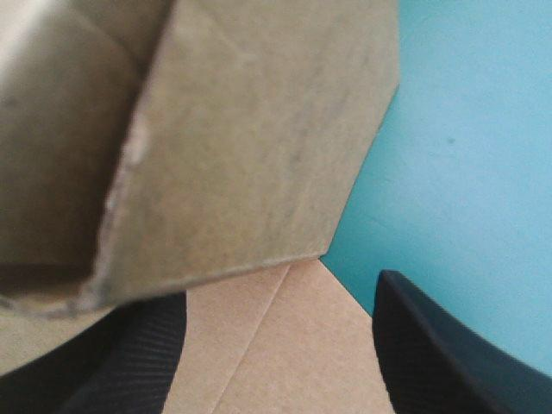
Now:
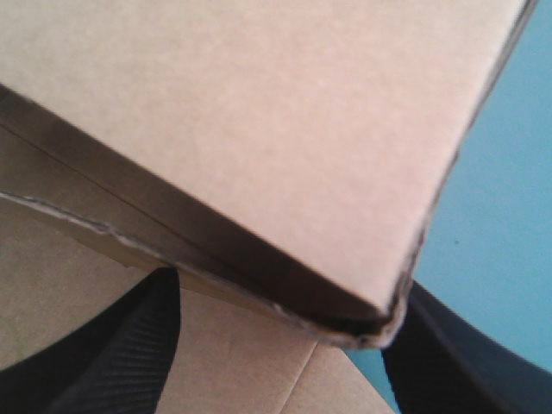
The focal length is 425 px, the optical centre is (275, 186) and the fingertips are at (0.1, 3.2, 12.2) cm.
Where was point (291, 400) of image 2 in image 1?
[271, 310]
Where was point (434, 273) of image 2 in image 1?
[425, 181]
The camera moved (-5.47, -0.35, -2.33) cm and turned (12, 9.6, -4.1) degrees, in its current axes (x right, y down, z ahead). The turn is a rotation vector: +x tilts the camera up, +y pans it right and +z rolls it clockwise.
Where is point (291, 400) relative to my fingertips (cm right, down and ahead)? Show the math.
Match in image 1: (271, 310)
Lens distortion: small
Without the rotation = (271, 310) rotated by (-12, -9.6, 4.1) degrees = (182, 415)
Shift in x = 182 - 291 = -109 px
Pixels from centre = 182 - 275 = -93 px
Depth = (focal length * move right - pixels from centre * move ahead) / shift = (425 * (-5.47) - (-93) * (-2.33)) / (-109) = (-2324.75 - 216.69) / (-109) = -2541.44 / (-109) = 23.3 cm
Right of the camera = (x - centre x) * depth / focal length = (291 - 275) * 23.3 / 425 = 0.9 cm
Down from the camera = (y - centre y) * depth / focal length = (400 - 186) * 23.3 / 425 = 11.7 cm
Offset = (right, down, depth) - fingertips = (0.9, 11.7, 23.3) - (0.1, 3.2, 12.2) = (0.8, 8.5, 11.1) cm
Between the fingers? no
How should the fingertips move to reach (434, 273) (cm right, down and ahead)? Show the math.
Match in image 1: (425, 181)
Lens distortion: small
Without the rotation = (425, 181) rotated by (-12, -9.6, 4.1) degrees = (348, 278)
Shift in x = 348 - 434 = -86 px
Pixels from centre = 348 - 275 = 73 px
Depth = (focal length * move right - pixels from centre * move ahead) / shift = (425 * (-5.47) - 73 * (-2.33)) / (-86) = (-2324.75 - (-170.09)) / (-86) = -2154.66 / (-86) = 25.1 cm
Right of the camera = (x - centre x) * depth / focal length = (434 - 275) * 25.1 / 425 = 9.4 cm
Down from the camera = (y - centre y) * depth / focal length = (273 - 186) * 25.1 / 425 = 5.1 cm
Offset = (right, down, depth) - fingertips = (9.4, 5.1, 25.1) - (0.1, 3.2, 12.2) = (9.3, 1.9, 12.9) cm
Between the fingers? no
